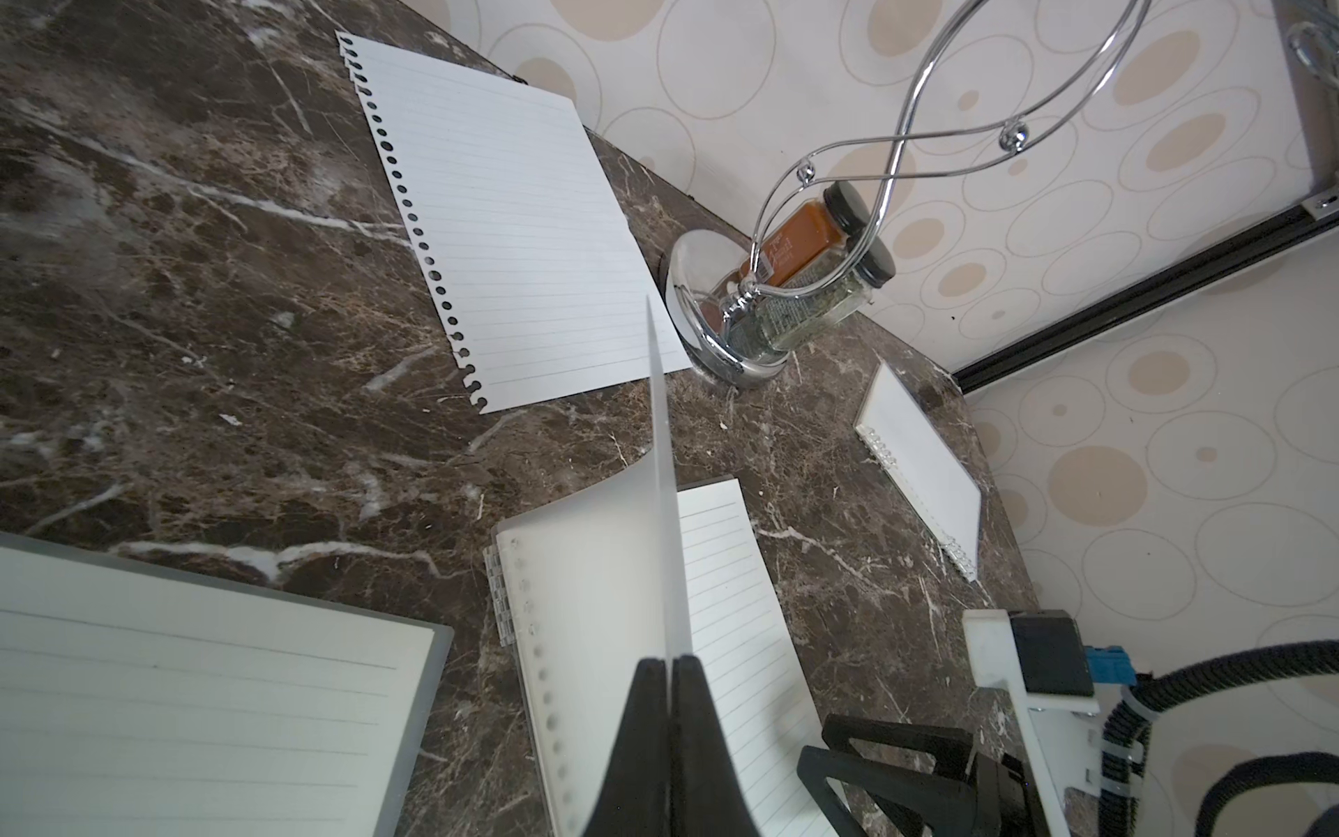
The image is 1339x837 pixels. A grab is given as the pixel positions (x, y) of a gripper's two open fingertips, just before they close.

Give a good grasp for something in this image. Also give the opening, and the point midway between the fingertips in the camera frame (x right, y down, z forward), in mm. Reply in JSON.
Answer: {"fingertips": [[609, 372], [676, 416]], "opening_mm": 56, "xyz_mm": [-14, -14, 317]}

